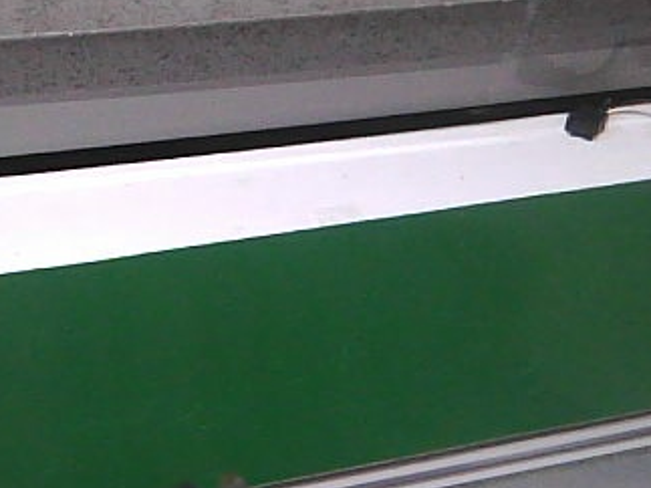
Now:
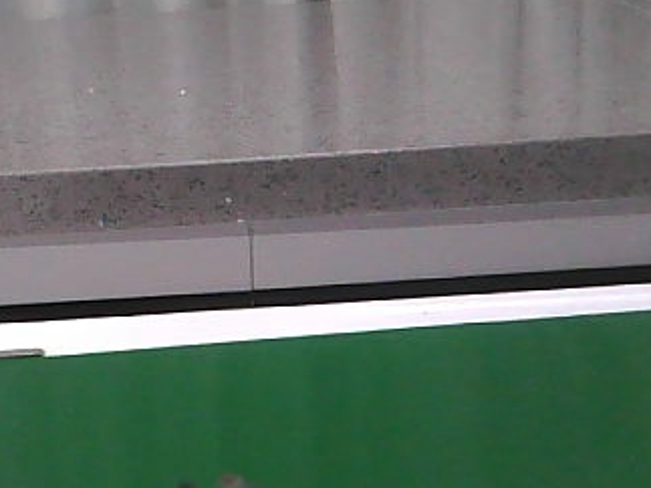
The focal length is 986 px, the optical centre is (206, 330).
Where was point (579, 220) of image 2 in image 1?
[262, 89]
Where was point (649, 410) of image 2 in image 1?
[289, 345]
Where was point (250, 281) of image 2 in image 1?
out of view
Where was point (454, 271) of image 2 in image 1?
[152, 136]
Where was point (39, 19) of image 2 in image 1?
out of view
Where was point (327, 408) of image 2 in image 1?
[27, 359]
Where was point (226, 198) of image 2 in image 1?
out of view
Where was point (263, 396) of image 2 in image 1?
out of view
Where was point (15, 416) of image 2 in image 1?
out of view
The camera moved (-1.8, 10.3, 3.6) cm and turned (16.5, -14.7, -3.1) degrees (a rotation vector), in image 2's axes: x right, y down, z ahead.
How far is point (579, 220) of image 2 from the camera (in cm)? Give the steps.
In image 1: (262, 89)
Lens distortion: small
With the camera's turn undone = (262, 89) rotated by (-16.5, 14.7, 3.1) degrees = (527, 385)
Parallax in y = 385 - 220 = 165 px
Pixels from centre = 385 - 330 = 55 px
Depth = (focal length × move down - pixels from centre × move ahead) / parallax = (986 × 10.3 - 55 × 3.6) / 165 = (10155.8 - 198) / 165 = 9957.8 / 165 = 60.4 cm
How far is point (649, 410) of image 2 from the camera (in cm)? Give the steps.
In image 1: (289, 345)
Lens distortion: small
With the camera's turn undone = (289, 345) rotated by (-16.5, 14.7, 3.1) degrees = (559, 662)
Parallax in y = 662 - 410 = 252 px
Pixels from centre = 662 - 330 = 332 px
Depth = (focal length × move down - pixels from centre × move ahead) / parallax = (986 × 10.3 - 332 × 3.6) / 252 = (10155.8 - 1195.2) / 252 = 8960.6 / 252 = 35.6 cm
